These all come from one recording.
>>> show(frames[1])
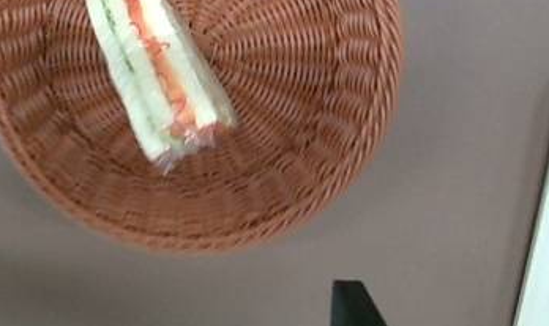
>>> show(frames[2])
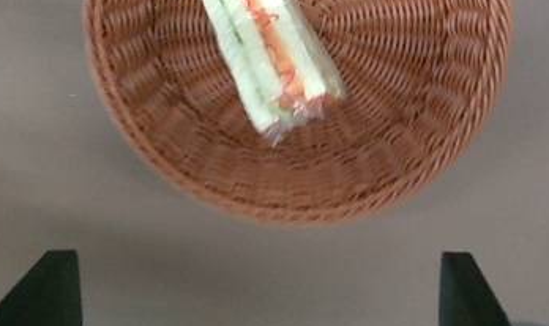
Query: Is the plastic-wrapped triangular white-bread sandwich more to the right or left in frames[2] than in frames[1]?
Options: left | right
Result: right
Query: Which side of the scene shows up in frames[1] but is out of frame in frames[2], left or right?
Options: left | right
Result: right
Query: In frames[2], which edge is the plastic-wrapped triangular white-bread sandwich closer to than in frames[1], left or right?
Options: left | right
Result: right
